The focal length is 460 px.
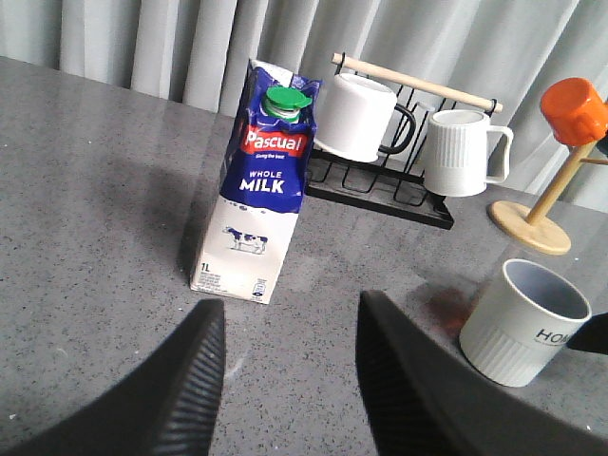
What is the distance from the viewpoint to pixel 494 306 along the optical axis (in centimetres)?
43.4

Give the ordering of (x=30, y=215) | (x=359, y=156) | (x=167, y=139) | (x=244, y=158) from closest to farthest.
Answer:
(x=244, y=158) < (x=30, y=215) < (x=359, y=156) < (x=167, y=139)

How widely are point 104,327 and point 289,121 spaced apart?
0.211 meters

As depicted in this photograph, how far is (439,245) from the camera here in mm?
635

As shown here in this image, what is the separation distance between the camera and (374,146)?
59.6 cm

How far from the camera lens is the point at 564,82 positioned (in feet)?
2.192

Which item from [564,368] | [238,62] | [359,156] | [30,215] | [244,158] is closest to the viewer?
[244,158]

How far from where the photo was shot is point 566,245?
742 mm

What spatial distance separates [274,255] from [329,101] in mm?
256

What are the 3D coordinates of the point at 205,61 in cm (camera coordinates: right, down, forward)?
(-15.2, -22.4, 71.9)

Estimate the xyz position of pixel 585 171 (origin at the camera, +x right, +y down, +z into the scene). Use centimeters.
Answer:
(54.0, -6.8, 90.3)

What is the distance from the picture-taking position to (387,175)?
2.479ft

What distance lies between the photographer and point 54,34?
27.69 inches

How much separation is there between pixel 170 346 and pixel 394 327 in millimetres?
45

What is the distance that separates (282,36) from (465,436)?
744 mm

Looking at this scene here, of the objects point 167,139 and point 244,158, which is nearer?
point 244,158

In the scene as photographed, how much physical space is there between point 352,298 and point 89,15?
54.5 cm

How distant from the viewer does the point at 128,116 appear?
2.160ft

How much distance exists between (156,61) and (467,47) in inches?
19.82

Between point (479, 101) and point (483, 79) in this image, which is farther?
point (483, 79)

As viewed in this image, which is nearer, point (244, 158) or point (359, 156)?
point (244, 158)

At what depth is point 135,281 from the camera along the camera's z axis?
1.333 feet

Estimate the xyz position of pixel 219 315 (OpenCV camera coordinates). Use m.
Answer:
(-0.020, 0.025, 0.109)
